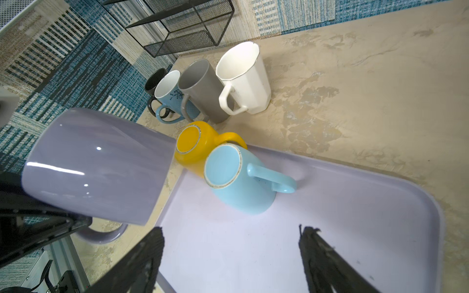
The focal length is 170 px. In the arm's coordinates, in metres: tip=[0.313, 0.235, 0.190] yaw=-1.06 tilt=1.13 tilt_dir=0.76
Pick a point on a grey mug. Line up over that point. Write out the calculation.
Grey mug: at (203, 90)
Spot straight below the gripper: (289, 253)
Error right in the picture ≈ -0.096 m
Error up in the picture ≈ 0.254 m
Picture right, in the arm's axes = (cos(yaw), sin(yaw)) = (cos(-1.06), sin(-1.06)) = (0.489, -0.872)
Picture up, in the arm's axes = (-sin(yaw), cos(yaw)) = (0.872, 0.489)
Move = error right · picture right + error up · picture up = -0.096 · (0.489, -0.872) + 0.254 · (0.872, 0.489) = (0.175, 0.208) m
New position = tip + move = (0.313, 0.235) + (0.175, 0.208) = (0.488, 0.443) m
Distance to move = √(0.175² + 0.208²) = 0.272 m
Lined up to begin with (within 0.02 m)? 0.272 ≥ 0.02, so no
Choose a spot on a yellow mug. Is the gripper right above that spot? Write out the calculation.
Yellow mug: at (196, 144)
Spot straight below the gripper: (289, 253)
Error right in the picture ≈ -0.095 m
Error up in the picture ≈ 0.133 m
Picture right, in the arm's axes = (cos(yaw), sin(yaw)) = (cos(-1.06), sin(-1.06)) = (0.489, -0.872)
Picture up, in the arm's axes = (-sin(yaw), cos(yaw)) = (0.872, 0.489)
Move = error right · picture right + error up · picture up = -0.095 · (0.489, -0.872) + 0.133 · (0.872, 0.489) = (0.070, 0.148) m
New position = tip + move = (0.313, 0.235) + (0.070, 0.148) = (0.383, 0.383) m
Distance to move = √(0.070² + 0.148²) = 0.164 m
Lined up (within 0.02 m)? 0.164 ≥ 0.02, so no
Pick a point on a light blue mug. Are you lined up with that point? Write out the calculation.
Light blue mug: at (236, 177)
Spot straight below the gripper: (289, 253)
Error right in the picture ≈ -0.027 m
Error up in the picture ≈ 0.067 m
Picture right, in the arm's axes = (cos(yaw), sin(yaw)) = (cos(-1.06), sin(-1.06)) = (0.489, -0.872)
Picture up, in the arm's axes = (-sin(yaw), cos(yaw)) = (0.872, 0.489)
Move = error right · picture right + error up · picture up = -0.027 · (0.489, -0.872) + 0.067 · (0.872, 0.489) = (0.045, 0.056) m
New position = tip + move = (0.313, 0.235) + (0.045, 0.056) = (0.358, 0.291) m
Distance to move = √(0.045² + 0.056²) = 0.072 m
Lined up (within 0.02 m)? 0.072 ≥ 0.02, so no
